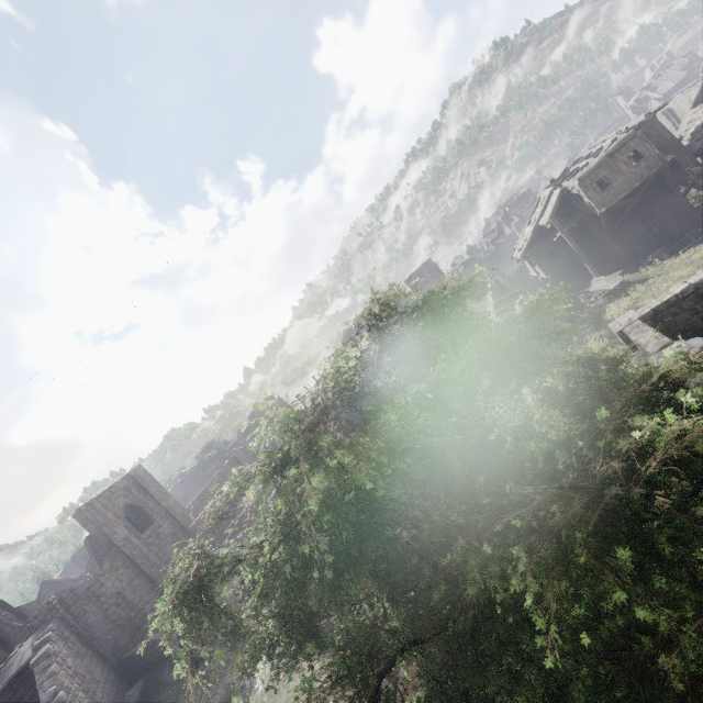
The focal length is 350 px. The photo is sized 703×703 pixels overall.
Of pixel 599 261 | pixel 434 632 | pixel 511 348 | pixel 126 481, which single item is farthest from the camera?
pixel 599 261

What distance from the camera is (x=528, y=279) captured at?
44969 millimetres

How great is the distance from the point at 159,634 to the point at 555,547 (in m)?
27.7

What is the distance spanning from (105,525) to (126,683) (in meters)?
10.4

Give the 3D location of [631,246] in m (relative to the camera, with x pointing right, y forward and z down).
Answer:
(22.63, 28.45, -8.49)

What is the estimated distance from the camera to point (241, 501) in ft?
114

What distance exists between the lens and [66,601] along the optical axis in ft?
76.5

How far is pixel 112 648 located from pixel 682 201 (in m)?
51.8

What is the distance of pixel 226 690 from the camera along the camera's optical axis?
57.2ft

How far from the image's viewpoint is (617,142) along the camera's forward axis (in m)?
25.2

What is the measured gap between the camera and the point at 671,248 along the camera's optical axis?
2528cm

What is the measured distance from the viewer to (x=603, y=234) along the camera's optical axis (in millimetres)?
28719

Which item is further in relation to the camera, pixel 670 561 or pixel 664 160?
pixel 664 160

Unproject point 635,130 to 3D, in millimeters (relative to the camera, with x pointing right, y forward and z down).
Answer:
(19968, 24719, -15565)

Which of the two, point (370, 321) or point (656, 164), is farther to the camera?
point (656, 164)

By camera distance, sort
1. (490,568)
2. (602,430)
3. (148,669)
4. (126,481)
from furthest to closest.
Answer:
1. (126,481)
2. (148,669)
3. (602,430)
4. (490,568)

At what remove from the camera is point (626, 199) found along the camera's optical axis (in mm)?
26703

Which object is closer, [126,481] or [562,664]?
[562,664]

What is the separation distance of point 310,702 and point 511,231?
85.3 metres

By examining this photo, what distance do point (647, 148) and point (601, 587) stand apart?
33.4 meters

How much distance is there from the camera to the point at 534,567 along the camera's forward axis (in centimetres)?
234

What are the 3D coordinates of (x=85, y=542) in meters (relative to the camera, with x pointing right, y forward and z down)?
(-26.36, 34.78, 18.86)

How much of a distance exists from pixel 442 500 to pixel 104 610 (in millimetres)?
31904
